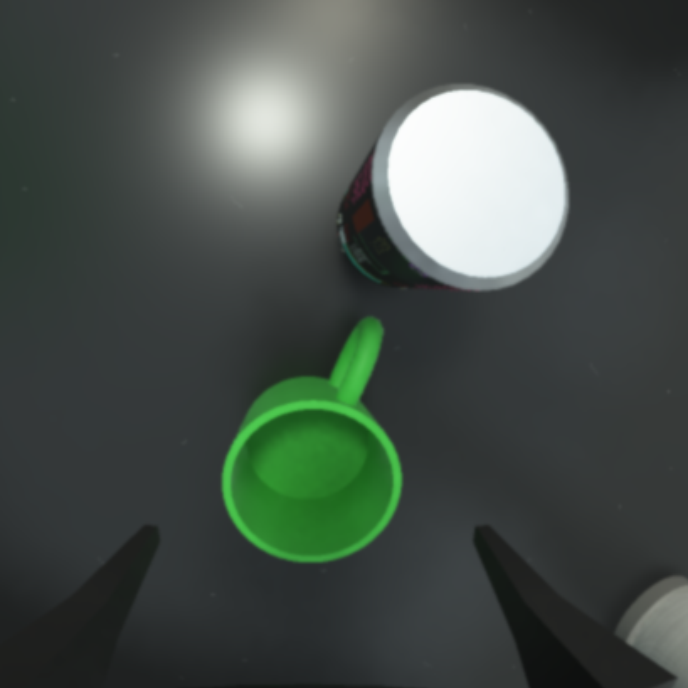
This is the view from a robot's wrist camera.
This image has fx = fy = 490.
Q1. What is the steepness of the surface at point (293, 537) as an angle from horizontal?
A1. 88 degrees

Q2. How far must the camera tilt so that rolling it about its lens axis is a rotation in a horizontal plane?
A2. 9 degrees

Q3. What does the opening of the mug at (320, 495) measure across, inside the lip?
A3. 7.0 cm

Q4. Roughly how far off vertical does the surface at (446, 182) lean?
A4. 90 degrees

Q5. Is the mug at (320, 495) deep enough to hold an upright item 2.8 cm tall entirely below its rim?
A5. Yes

